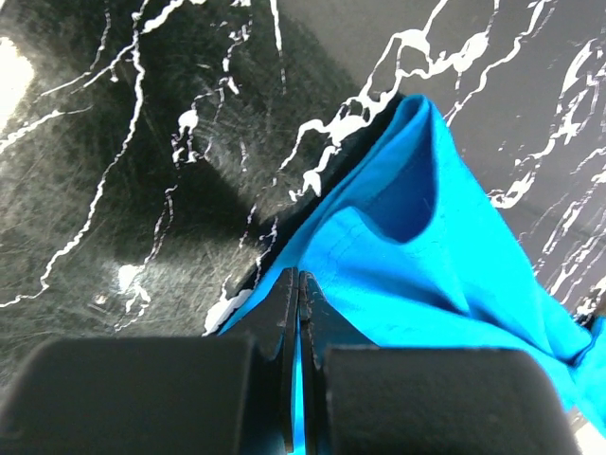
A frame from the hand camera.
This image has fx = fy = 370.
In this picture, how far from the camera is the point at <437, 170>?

Seen from the camera, the point at <437, 170> lies at a depth of 16.5 cm.

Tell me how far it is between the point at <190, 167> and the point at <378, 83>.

A straight line from the point at <190, 167> to the point at <378, 83> would be 8.3 cm long.

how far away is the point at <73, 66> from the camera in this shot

In camera coordinates, the point at <73, 66> has a depth of 10.4 cm.

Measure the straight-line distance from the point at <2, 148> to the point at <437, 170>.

As the crow flies, the point at <2, 148> to the point at <437, 170> is 15.8 cm.

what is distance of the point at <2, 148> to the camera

The distance from the camera to the point at <2, 148> comes out to 10.4 cm.

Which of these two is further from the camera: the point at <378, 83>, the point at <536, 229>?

Between the point at <378, 83> and the point at <536, 229>, the one lying at greater depth is the point at <536, 229>.

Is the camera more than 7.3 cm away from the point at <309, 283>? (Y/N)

Y

